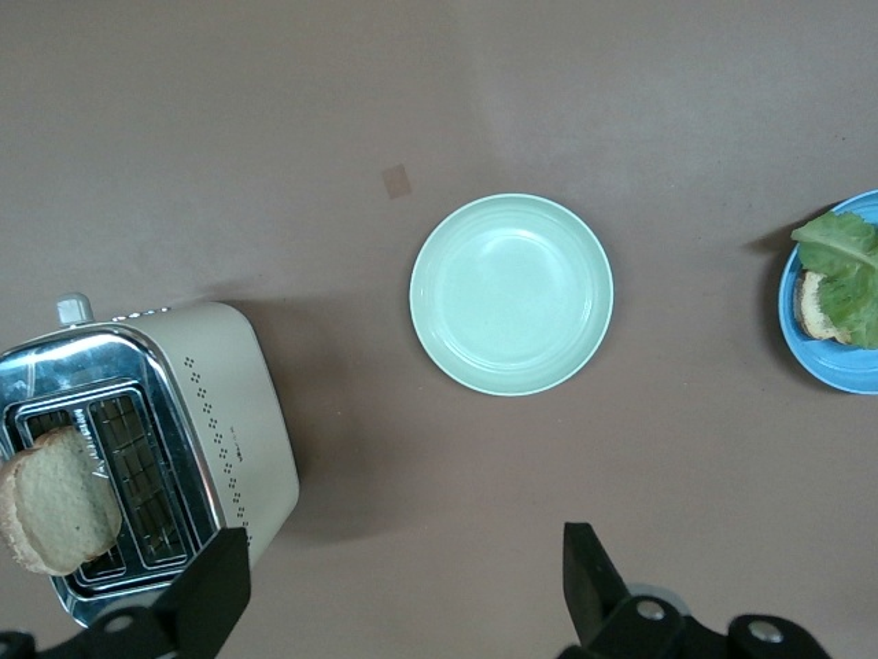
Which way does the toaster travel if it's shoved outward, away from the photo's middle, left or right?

Left

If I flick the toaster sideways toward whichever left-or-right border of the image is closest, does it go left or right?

Left

